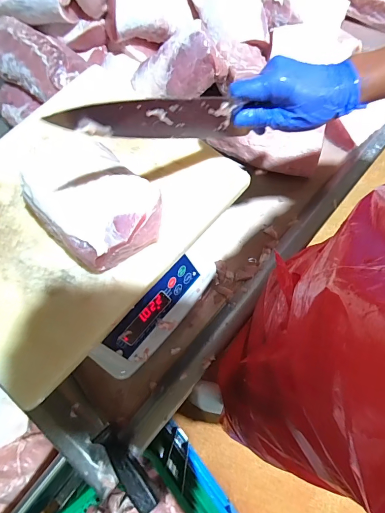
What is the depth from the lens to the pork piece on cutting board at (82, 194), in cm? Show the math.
Edge pixels: (40, 143), (145, 248)
Physical span across the line of sight ≈ 17.5 cm
Span in the image = sqrt((145 - 40)^2 + (248 - 143)^2) = 148 px
Focal length ≈ 320 px
Distance from the camera = focal length * physical span / span in the image = 320 * 17.5 / 148 = 37.8 cm
